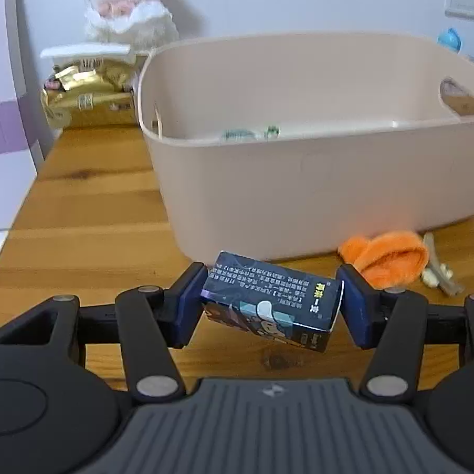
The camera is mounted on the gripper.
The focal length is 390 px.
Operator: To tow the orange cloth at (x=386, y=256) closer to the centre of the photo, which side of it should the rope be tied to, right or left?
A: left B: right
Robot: A
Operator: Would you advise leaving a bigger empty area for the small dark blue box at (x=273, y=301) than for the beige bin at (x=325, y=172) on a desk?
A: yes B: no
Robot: B
